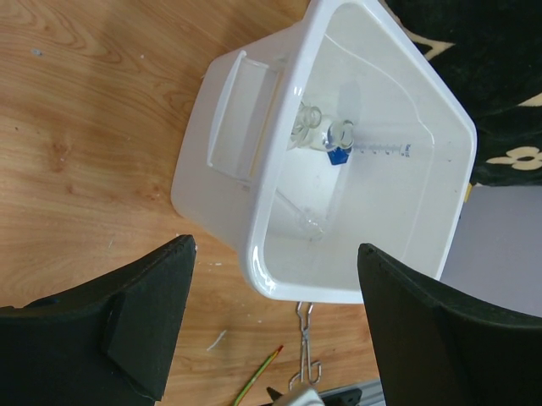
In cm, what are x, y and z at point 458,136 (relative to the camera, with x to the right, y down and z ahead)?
(22.8, -8.7, 41.0)

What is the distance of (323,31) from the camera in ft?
0.701

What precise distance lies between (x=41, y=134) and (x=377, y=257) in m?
0.287

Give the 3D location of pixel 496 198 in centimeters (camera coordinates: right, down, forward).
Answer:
(53.8, -1.9, 79.9)

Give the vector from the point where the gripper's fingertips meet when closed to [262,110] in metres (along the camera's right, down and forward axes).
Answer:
(-0.009, -0.084, 0.077)

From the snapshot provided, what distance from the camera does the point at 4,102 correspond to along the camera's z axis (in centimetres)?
25.2

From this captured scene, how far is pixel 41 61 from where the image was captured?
26.2 cm

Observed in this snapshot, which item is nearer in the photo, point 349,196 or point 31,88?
point 31,88

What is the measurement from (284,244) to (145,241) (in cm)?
20.4

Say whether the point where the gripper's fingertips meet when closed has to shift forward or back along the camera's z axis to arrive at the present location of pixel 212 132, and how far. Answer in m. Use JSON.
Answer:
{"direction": "forward", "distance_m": 0.069}

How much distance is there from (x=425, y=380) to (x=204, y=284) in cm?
35.2

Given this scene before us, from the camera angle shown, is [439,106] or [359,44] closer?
[359,44]

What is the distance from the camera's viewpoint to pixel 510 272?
0.750 m

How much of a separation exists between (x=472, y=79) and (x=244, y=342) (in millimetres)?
470

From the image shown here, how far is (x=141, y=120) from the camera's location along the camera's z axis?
0.321 m

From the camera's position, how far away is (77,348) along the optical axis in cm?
6.4

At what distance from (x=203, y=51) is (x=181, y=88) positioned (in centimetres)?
4.8

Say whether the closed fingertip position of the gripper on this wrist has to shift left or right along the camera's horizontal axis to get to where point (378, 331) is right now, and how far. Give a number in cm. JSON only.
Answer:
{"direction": "right", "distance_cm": 3.7}

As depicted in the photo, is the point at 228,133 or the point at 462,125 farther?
the point at 462,125

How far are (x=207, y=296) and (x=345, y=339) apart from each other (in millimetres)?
355

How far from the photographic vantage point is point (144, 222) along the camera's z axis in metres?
0.342

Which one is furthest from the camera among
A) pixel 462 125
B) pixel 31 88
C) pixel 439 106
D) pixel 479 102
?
pixel 479 102

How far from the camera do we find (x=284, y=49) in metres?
0.223

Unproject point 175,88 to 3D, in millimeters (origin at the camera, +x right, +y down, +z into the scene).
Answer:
(-103, -120, 336)

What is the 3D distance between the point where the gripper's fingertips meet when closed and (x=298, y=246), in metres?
0.358

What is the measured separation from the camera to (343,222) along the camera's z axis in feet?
1.733

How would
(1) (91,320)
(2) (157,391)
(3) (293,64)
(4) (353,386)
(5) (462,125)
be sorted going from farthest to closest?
(4) (353,386) > (5) (462,125) > (3) (293,64) > (2) (157,391) > (1) (91,320)
